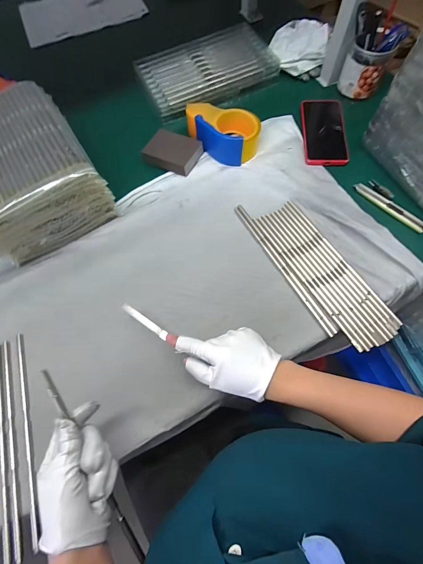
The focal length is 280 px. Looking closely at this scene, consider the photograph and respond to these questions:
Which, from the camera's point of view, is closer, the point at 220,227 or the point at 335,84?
the point at 220,227

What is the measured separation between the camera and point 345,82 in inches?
21.55

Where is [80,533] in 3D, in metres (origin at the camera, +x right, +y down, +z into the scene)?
(-0.123, 0.235, 0.262)

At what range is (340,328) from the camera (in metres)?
0.396

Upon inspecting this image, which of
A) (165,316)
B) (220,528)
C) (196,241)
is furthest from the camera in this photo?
(196,241)

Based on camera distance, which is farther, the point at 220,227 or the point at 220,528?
the point at 220,227

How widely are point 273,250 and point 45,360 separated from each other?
379 mm

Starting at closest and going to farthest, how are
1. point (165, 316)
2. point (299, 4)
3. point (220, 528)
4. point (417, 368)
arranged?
point (220, 528), point (165, 316), point (417, 368), point (299, 4)

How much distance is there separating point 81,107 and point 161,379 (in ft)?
2.989

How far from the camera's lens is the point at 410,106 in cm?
41.1

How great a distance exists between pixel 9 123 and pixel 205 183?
314 mm

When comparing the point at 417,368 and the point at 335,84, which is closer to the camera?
the point at 335,84

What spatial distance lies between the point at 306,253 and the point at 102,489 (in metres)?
0.399

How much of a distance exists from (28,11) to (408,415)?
1122 mm

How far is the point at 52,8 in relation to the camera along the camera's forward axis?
2.298 ft

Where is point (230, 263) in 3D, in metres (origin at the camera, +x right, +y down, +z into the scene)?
(0.031, -0.030, 0.455)

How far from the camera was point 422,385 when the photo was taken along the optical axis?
2.287ft

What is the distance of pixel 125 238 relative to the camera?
0.474 meters

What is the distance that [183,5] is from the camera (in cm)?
84.1

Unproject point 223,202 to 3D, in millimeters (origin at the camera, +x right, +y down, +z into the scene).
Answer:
(21, -140, 491)

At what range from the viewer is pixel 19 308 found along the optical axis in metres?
0.444

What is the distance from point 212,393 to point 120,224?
31.6 cm

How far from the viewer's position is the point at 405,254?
428 mm
